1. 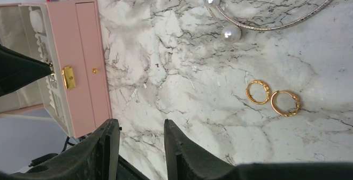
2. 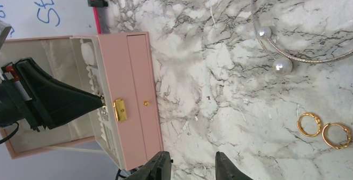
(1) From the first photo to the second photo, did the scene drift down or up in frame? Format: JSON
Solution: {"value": "down"}
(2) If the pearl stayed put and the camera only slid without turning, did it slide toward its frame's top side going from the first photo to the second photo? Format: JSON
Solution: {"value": "yes"}
